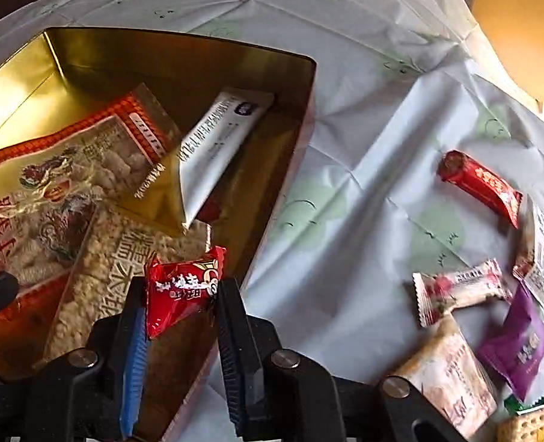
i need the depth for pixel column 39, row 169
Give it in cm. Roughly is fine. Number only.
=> 24
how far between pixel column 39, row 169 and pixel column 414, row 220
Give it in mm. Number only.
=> 276
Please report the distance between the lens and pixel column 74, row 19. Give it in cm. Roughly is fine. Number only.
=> 39
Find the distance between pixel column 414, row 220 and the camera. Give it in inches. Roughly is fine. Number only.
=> 10
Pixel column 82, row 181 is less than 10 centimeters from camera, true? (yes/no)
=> No.
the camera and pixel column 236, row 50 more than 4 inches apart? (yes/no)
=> Yes.
